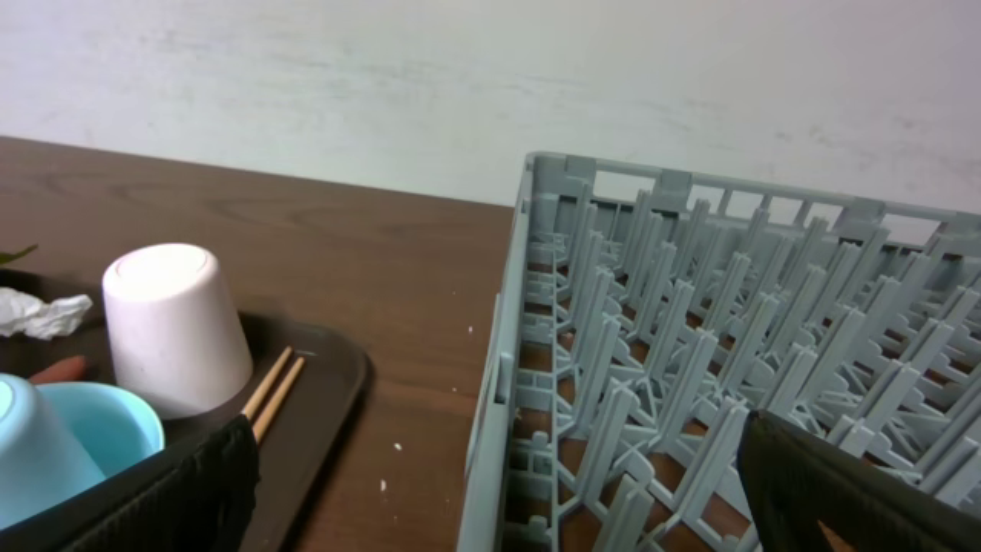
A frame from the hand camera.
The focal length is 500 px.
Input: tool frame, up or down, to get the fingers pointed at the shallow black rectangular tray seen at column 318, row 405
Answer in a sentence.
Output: In gripper coordinates, pointing straight at the shallow black rectangular tray seen at column 318, row 405 requires the gripper to move down.
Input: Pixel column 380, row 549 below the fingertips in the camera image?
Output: Yes.
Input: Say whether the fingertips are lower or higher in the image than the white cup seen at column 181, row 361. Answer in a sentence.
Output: The fingertips are lower in the image.
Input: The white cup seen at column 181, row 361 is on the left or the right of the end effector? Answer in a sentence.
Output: It's left for the white cup seen at column 181, row 361.
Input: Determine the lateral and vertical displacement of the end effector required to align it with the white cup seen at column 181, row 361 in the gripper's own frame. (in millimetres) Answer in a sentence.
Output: The sideways and vertical offset from the gripper's axis to the white cup seen at column 181, row 361 is 170 mm left and 87 mm down.
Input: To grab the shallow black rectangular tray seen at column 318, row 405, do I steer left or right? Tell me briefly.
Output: From what I can see, left.
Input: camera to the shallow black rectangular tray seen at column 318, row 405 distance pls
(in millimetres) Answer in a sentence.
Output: That's 311 mm.
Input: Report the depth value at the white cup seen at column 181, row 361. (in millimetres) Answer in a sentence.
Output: The camera is 275 mm from the white cup seen at column 181, row 361.
